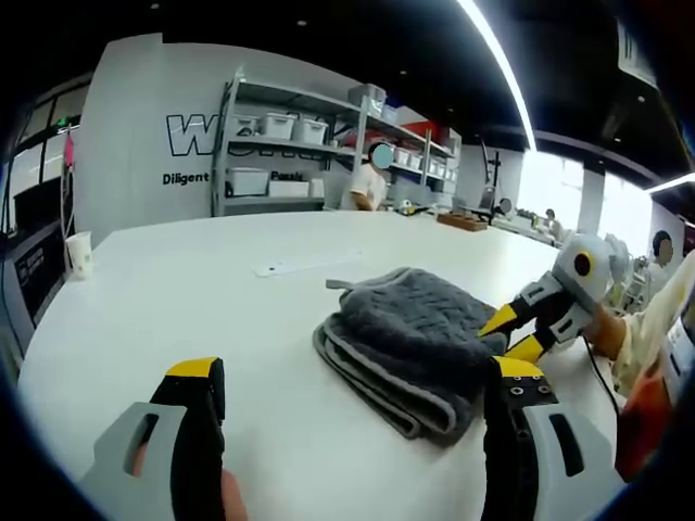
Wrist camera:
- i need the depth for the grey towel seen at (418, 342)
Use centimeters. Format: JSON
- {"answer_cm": 16}
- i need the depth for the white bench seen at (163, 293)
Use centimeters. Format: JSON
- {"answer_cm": 26}
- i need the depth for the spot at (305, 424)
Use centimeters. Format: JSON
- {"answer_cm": 14}
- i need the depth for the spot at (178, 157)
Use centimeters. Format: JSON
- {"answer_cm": 171}
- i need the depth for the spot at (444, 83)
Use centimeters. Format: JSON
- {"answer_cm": 263}
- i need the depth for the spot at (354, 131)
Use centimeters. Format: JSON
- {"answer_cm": 302}
